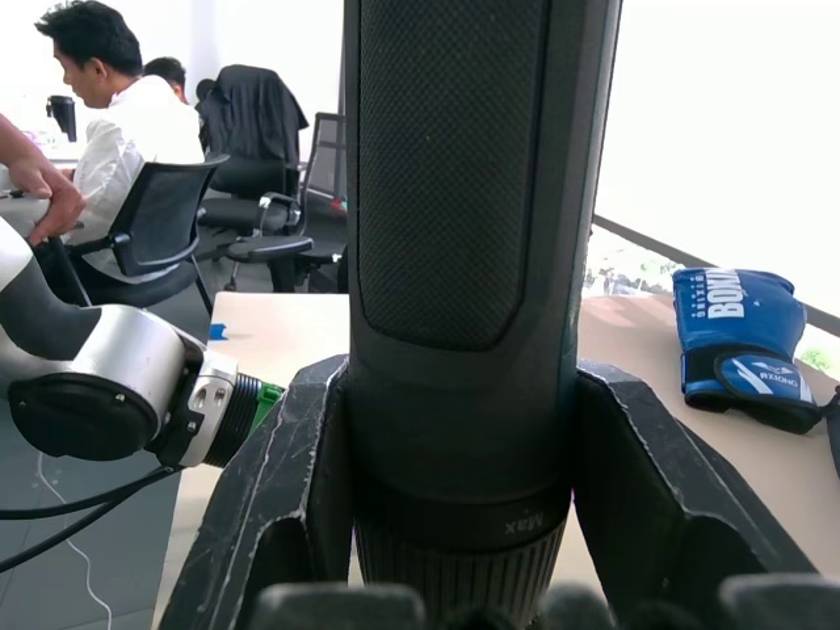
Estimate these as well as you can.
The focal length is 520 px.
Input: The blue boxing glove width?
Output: Best guess: 0.142 m.
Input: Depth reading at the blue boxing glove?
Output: It's 0.633 m away.
